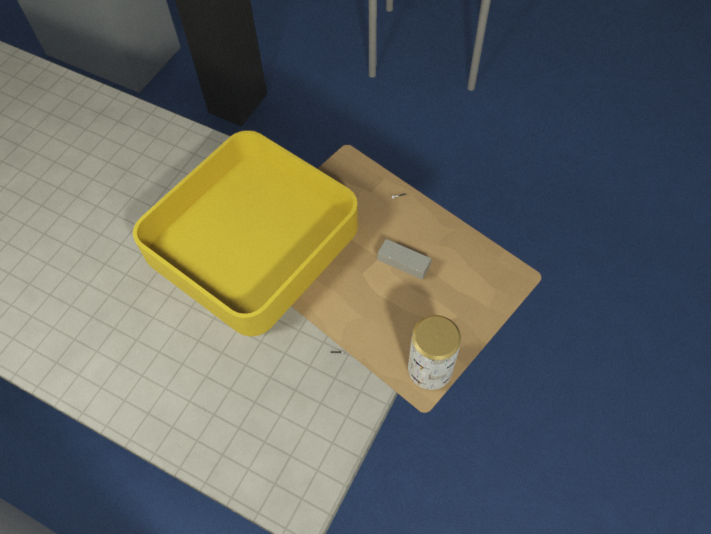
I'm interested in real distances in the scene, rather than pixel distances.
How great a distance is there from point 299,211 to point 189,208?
189 millimetres

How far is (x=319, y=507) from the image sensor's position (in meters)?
0.924

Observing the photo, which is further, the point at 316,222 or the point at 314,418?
the point at 316,222

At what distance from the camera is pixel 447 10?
2.803 meters

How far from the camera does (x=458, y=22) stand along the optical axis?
2.765 metres

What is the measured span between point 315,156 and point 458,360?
5.034 feet

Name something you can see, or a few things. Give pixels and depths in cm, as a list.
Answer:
- bin (248,230): 114.6 cm

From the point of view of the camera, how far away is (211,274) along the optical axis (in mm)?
1105

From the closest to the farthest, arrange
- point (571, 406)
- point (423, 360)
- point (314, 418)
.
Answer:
point (423, 360), point (314, 418), point (571, 406)

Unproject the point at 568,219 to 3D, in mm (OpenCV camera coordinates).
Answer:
(711, -159, 2277)

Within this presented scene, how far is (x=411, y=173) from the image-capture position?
93.87 inches

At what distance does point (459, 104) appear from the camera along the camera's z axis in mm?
2542

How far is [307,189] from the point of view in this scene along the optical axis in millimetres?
1187

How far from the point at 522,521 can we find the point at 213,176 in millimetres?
1241

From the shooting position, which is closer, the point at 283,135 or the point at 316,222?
the point at 316,222

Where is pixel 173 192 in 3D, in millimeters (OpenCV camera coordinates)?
(-297, -121, 1112)

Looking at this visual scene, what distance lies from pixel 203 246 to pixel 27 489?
3.841 ft

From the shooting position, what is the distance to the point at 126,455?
75.17 inches
